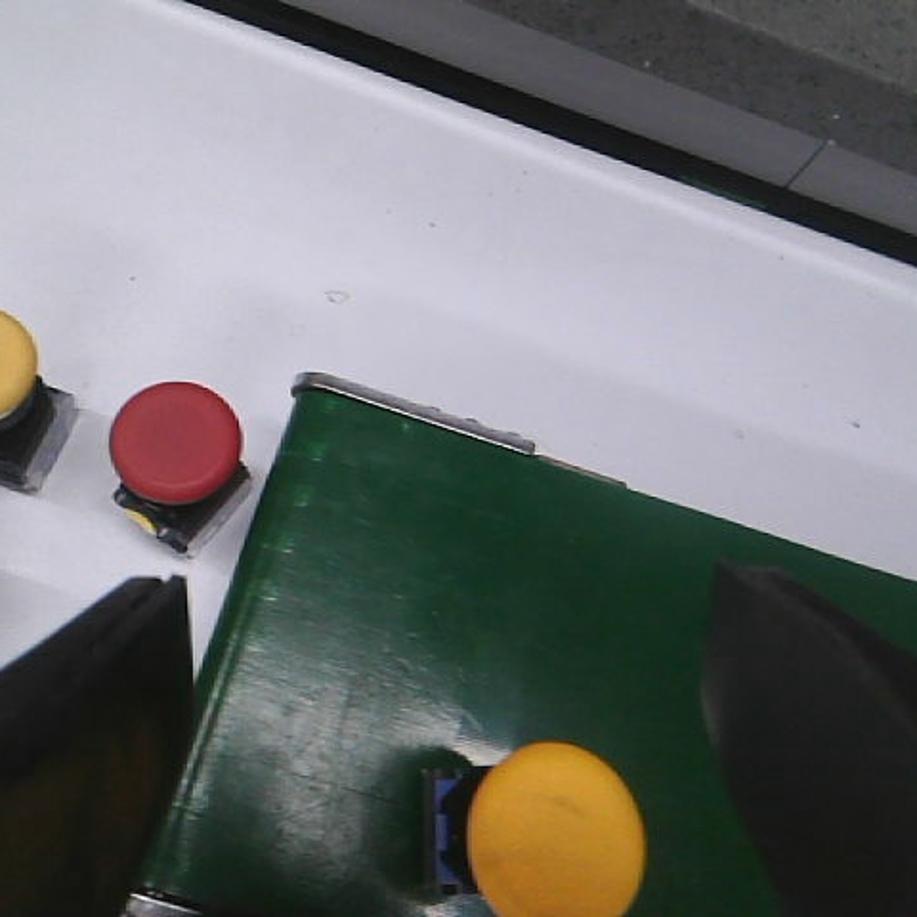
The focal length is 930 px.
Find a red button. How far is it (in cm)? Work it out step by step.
Pixel: (176, 438)
Opposite edges: (109, 443), (241, 443)
Span in pixels = 241 − 109 = 132 px
True span ≈ 3.8 cm
Depth = focal length × true span ÷ span in pixels = 930 × 3.8 ÷ 132 = 26.8 cm
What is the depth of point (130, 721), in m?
0.096
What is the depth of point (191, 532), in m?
0.316
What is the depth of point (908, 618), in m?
0.310
